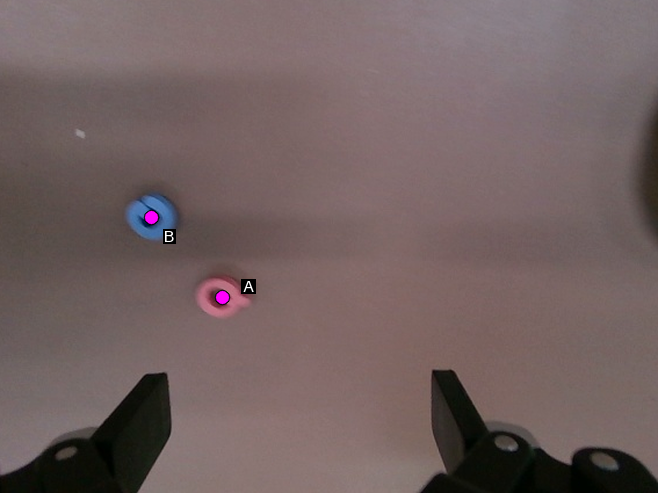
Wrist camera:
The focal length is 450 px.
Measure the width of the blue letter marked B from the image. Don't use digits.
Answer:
thirty-six millimetres
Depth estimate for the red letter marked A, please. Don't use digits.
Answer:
three hundred forty-seven millimetres
